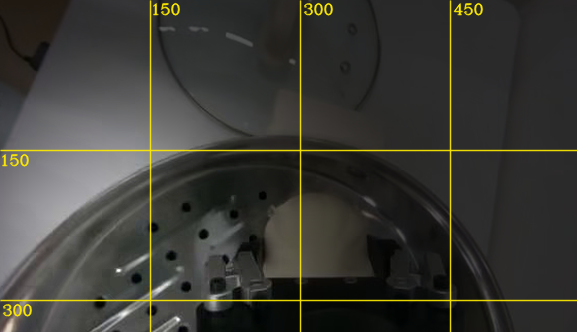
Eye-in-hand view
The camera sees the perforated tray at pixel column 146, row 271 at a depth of 0.23 metres.
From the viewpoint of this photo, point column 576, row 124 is 0.42 metres away.
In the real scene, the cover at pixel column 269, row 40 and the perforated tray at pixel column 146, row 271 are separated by 0.28 metres, point to point.
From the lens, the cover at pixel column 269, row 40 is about 0.39 metres away.
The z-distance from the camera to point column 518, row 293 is 0.43 metres.
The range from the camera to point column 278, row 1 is 0.38 metres.
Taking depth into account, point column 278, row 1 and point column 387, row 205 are 0.26 metres apart.
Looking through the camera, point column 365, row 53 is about 0.46 metres away.
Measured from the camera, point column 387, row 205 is 0.25 metres away.
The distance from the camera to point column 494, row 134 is 0.50 metres.
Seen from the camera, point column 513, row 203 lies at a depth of 0.48 metres.
